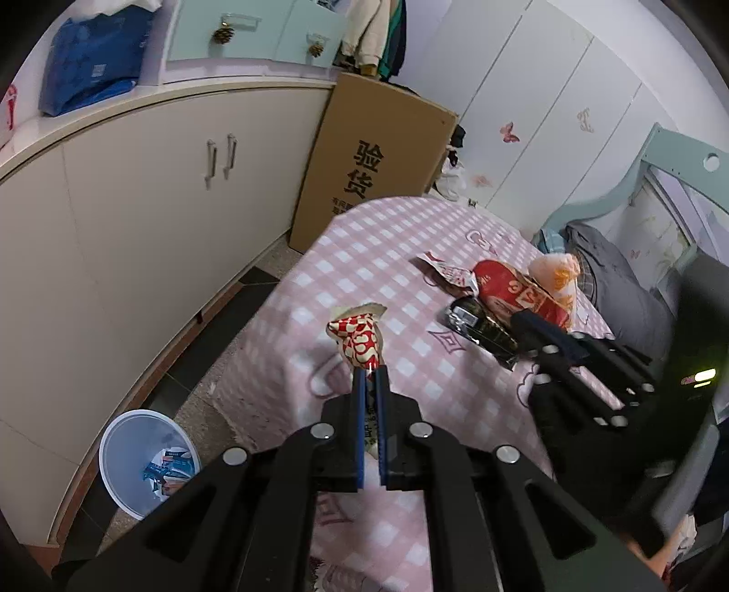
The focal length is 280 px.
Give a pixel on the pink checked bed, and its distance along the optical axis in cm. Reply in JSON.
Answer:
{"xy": [365, 264], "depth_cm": 24.3}

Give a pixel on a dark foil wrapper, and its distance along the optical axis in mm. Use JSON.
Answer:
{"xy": [479, 326], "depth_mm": 225}

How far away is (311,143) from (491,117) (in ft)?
3.43

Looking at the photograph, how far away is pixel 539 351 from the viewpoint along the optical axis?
5.74 inches

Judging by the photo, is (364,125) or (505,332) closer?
(505,332)

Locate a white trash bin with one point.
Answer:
(146, 460)

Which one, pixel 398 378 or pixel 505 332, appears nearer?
pixel 398 378

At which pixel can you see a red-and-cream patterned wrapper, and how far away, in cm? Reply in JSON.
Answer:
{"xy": [358, 339], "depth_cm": 12.8}

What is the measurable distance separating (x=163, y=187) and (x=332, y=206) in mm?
743

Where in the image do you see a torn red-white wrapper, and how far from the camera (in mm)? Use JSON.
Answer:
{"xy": [449, 273], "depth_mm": 262}

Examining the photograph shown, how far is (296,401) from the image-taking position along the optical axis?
0.14 meters

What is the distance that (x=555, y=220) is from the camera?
141.9 centimetres

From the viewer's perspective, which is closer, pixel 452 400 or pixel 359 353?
pixel 359 353

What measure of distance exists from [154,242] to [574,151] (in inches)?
77.66

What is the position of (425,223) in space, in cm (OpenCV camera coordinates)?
(7.5, -10.2, 34.2)

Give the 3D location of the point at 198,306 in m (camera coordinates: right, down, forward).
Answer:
(-0.560, 0.010, 0.811)

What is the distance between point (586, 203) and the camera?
1271 millimetres

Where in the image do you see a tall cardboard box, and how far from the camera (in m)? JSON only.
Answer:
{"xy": [374, 155], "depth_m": 0.920}

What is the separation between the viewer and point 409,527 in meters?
0.11

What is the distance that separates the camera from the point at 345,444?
0.07m

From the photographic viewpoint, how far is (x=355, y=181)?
1003 mm

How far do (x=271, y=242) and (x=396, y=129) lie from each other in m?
0.69

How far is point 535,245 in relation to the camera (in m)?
1.53
